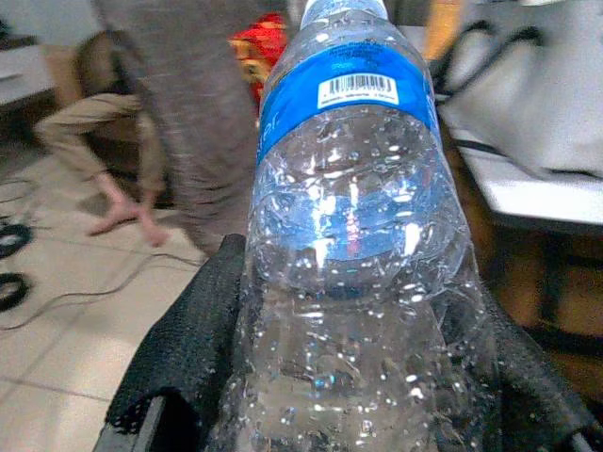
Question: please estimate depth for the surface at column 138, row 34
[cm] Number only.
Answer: 65.0

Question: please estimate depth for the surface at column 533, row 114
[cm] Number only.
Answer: 43.5

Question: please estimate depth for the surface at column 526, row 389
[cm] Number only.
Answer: 6.0

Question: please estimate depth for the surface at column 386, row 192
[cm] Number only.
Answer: 7.0

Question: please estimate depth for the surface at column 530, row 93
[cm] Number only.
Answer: 43.8

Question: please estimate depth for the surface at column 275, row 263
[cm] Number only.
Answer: 6.6

